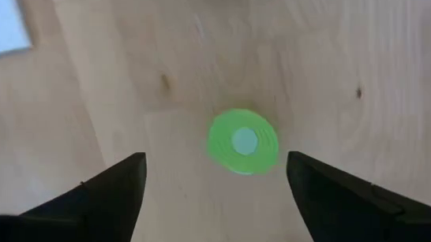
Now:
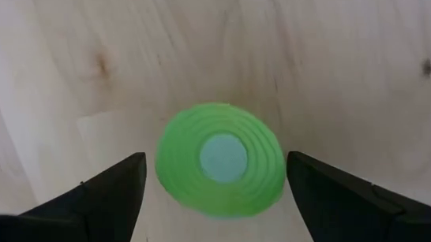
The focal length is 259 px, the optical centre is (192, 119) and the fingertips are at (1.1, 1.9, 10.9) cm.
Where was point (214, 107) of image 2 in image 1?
[240, 112]
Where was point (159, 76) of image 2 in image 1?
[203, 90]
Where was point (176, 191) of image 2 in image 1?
[217, 158]
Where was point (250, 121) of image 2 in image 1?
[260, 119]
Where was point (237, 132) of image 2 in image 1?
[252, 127]
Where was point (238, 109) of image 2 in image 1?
[253, 113]
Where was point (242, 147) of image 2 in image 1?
[255, 135]
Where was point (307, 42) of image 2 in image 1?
[294, 75]
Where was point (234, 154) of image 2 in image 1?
[250, 139]
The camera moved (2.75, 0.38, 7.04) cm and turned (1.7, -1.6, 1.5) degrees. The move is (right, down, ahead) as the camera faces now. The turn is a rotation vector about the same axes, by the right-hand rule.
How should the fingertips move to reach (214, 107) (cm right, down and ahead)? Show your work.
Match in image 1: (240, 112)
Lens distortion: small
With the camera's turn undone = (240, 112) rotated by (-1.7, 1.6, -1.5) degrees = (247, 118)
Parallax in x = 247 - 214 = 33 px
Pixels from centre = 247 - 192 = 55 px
Depth = (focal length * move right - pixels from centre * move ahead) / parallax = (259 * 2.75 - 55 * 7.04) / 33 = (712.25 - 387.2) / 33 = 325.05 / 33 = 9.8 cm
Right of the camera = (x - centre x) * depth / focal length = (214 - 192) * 9.8 / 259 = 0.8 cm
Down from the camera = (y - centre y) * depth / focal length = (107 - 119) * 9.8 / 259 = -0.5 cm
From the fingertips = (right, down, depth) - fingertips = (0.8, -0.5, 9.8) - (1.1, 1.9, 10.9) = (-0.3, -2.4, -1.1) cm
If I closed now, would that point be between the fingertips? no
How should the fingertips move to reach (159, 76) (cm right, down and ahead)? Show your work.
Match in image 1: (203, 90)
Lens distortion: small
With the camera's turn undone = (203, 90) rotated by (-1.7, 1.6, -1.5) degrees = (210, 97)
Parallax in x = 210 - 159 = 51 px
Pixels from centre = 210 - 192 = 18 px
Depth = (focal length * move right - pixels from centre * move ahead) / parallax = (259 * 2.75 - 18 * 7.04) / 51 = (712.25 - 126.72) / 51 = 585.53 / 51 = 11.5 cm
Right of the camera = (x - centre x) * depth / focal length = (159 - 192) * 11.5 / 259 = -1.5 cm
Down from the camera = (y - centre y) * depth / focal length = (76 - 119) * 11.5 / 259 = -1.9 cm
From the fingertips = (right, down, depth) - fingertips = (-1.5, -1.9, 11.5) - (1.1, 1.9, 10.9) = (-2.6, -3.8, 0.6) cm
If I closed now, would that point be between the fingertips? no
